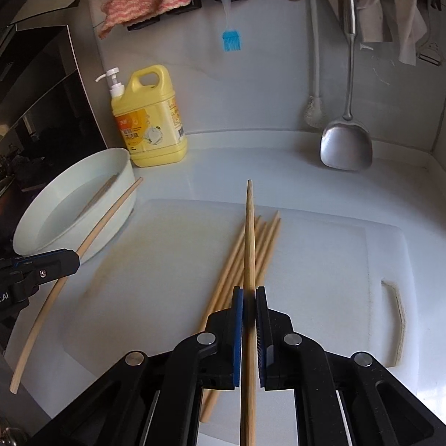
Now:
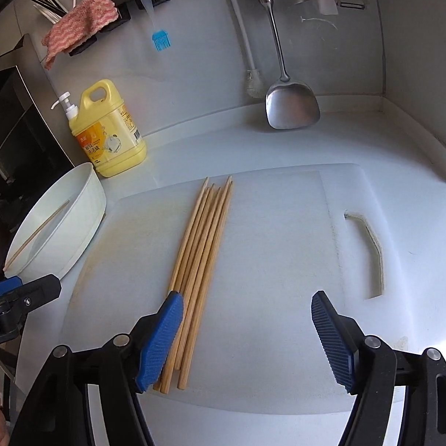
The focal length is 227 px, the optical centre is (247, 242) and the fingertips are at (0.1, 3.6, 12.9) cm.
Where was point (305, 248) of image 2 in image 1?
[342, 310]
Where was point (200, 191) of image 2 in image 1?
[245, 220]
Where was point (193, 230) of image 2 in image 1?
[235, 263]
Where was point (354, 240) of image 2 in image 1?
[384, 308]
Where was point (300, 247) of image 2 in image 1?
[337, 308]
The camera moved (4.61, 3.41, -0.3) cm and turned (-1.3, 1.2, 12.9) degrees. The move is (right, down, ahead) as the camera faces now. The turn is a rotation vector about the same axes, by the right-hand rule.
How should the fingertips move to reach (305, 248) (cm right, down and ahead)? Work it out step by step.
Match in image 1: (342, 310)
Lens distortion: too large to triangulate
Estimated depth ≈ 20.6 cm
Right of the camera = (x - centre x) · depth / focal length = (305 - 247) · 20.6 / 227 = 5.3 cm
Down from the camera = (y - centre y) · depth / focal length = (248 - 242) · 20.6 / 227 = 0.5 cm
From the fingertips = (right, down, depth) - fingertips = (5.3, 0.5, 20.6) - (0.1, 3.6, 12.9) = (5.2, -3.1, 7.7) cm
Between the fingers? no
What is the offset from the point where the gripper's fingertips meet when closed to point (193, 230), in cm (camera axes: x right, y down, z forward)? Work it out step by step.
Match in image 1: (235, 263)
Lens distortion: small
With the camera's turn undone = (235, 263) rotated by (1.3, -1.2, -12.9) degrees = (235, 261)
Disparity in x = 235 - 193 = 42 px
Pixels from centre = 235 - 247 = -12 px
Depth = (focal length · move right - pixels from centre · move ahead) / disparity = (227 · 4.61 - (-12) · (-0.3)) / 42 = (1046.47 - 3.6) / 42 = 1042.87 / 42 = 24.8 cm
Right of the camera ≈ -6.2 cm
Down from the camera ≈ -1.4 cm
From the fingertips = (right, down, depth) - fingertips = (-6.2, -1.4, 24.8) - (0.1, 3.6, 12.9) = (-6.3, -5.0, 11.9) cm
Between the fingers? no
